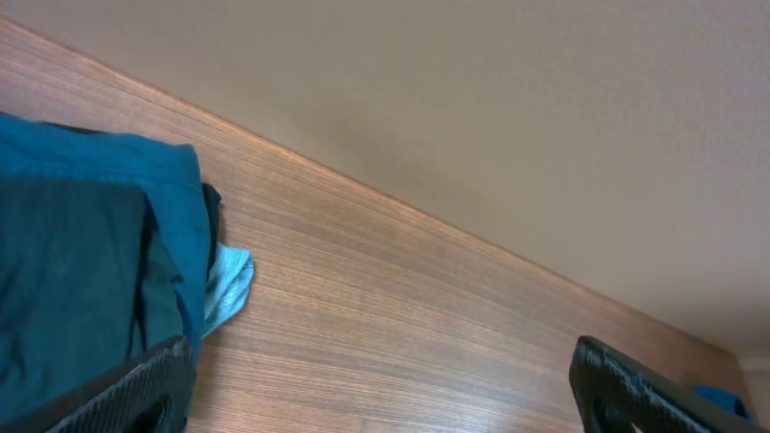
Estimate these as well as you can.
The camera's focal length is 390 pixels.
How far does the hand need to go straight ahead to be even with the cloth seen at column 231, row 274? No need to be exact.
Around 9 inches.

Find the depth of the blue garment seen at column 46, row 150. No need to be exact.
Around 11 inches.

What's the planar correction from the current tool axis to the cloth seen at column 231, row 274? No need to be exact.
6 inches left, then 5 inches down.

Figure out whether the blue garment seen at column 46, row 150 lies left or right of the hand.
Left.

